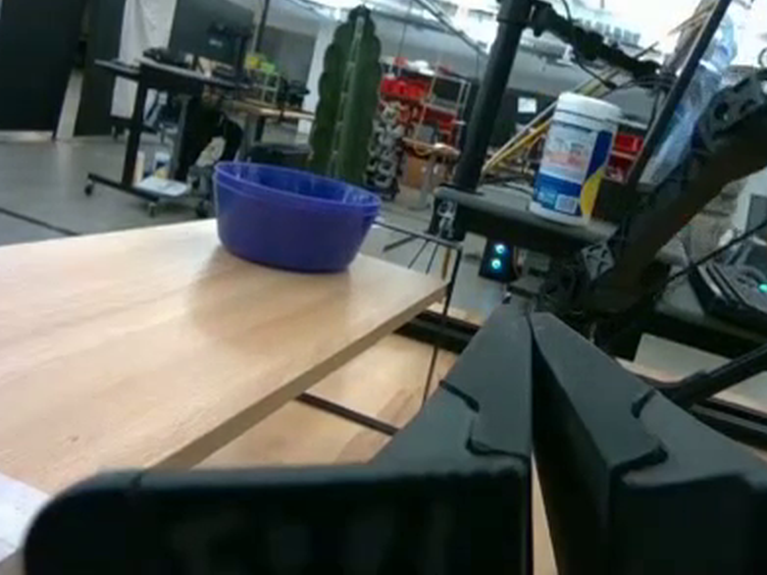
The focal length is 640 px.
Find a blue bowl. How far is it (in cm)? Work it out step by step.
Location: (295, 214)
Edges: (216, 205), (365, 234)
Size in pixels = sqrt((365 - 216)^2 + (234 - 205)^2) = 152 px
Physical size ≈ 10.3 cm
Distance = focal length * physical size / size in pixels = 640 * 10.3 / 152 = 43.4 cm
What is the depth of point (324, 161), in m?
0.705
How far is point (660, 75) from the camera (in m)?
1.145
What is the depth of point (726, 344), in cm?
93.1
